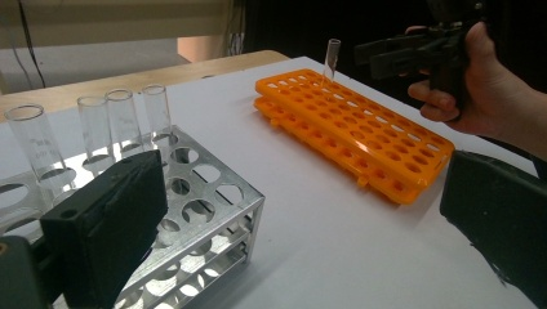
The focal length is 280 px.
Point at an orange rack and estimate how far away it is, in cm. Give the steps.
Pixel: (390, 151)
Endpoints: (255, 86), (434, 178)
Apparent span = √((434 - 255)² + (178 - 86)²) = 201 px
Actual span ≈ 23.8 cm
Depth = focal length × actual span / apparent span = 280 × 23.8 / 201 = 33.2 cm
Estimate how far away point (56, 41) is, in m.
1.243
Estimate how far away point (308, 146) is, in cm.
36.7
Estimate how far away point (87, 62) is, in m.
1.861
